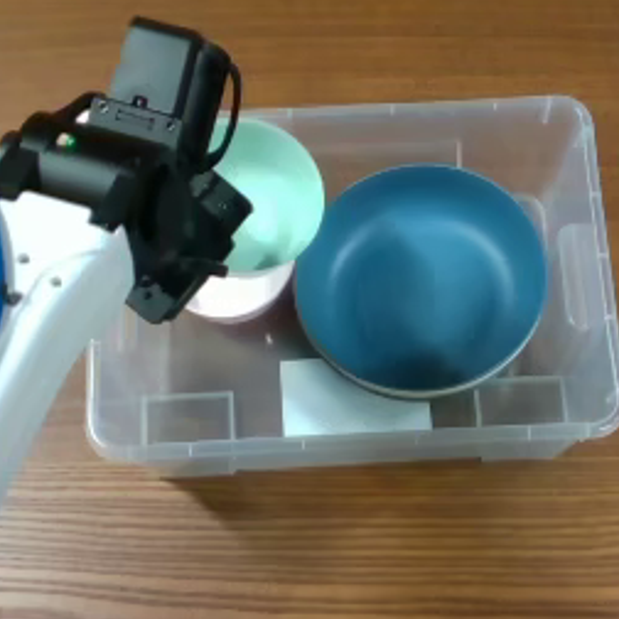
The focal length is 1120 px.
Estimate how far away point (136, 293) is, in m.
0.714
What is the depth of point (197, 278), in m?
0.720
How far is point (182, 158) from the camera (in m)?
0.627
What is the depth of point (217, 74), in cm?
62.1
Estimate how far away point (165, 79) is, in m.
0.589
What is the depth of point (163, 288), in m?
0.713
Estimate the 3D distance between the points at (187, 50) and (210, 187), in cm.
13.3
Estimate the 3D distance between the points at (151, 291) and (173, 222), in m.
0.149
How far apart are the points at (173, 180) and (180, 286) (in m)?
0.166
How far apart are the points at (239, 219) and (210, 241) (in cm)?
2.3
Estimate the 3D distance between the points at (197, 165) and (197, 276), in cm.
7.0
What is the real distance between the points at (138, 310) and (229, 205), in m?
0.089
